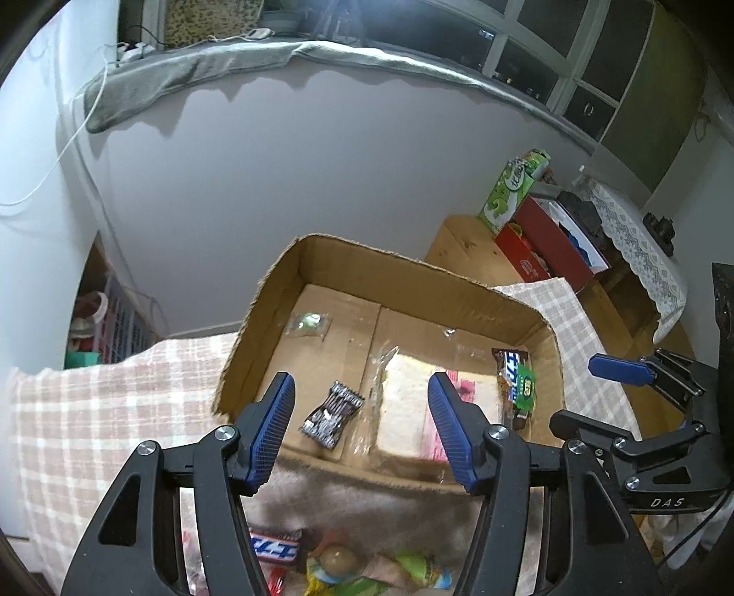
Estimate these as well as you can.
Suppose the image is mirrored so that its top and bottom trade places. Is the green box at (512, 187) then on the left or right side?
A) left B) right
B
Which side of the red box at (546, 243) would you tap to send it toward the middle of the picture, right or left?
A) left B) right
B
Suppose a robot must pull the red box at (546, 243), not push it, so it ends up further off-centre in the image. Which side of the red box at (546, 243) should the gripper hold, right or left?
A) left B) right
B
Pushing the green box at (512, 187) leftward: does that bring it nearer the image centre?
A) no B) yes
B
